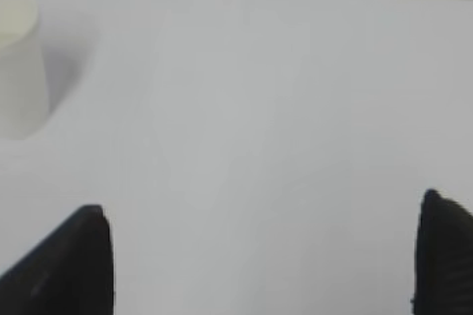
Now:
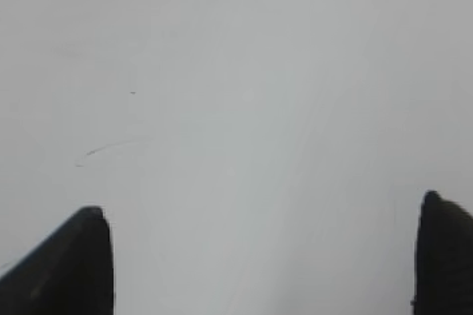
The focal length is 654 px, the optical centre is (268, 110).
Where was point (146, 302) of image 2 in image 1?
out of view
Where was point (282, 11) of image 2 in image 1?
out of view
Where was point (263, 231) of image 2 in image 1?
out of view
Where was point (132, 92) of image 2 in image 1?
out of view
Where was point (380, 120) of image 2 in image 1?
out of view
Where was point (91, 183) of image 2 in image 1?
out of view
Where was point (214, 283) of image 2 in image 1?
out of view
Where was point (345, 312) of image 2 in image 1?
out of view
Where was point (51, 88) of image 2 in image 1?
out of view
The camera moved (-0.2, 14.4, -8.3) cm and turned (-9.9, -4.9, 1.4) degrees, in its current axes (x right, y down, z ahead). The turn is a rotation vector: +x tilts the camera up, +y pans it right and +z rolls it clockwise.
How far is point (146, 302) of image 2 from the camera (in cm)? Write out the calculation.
Same point in image 1: out of view, so can't triangulate
Estimated depth ~ 33.4 cm
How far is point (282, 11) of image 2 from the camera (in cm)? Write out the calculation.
Same point in image 1: out of view, so can't triangulate
Estimated depth ~ 44.3 cm
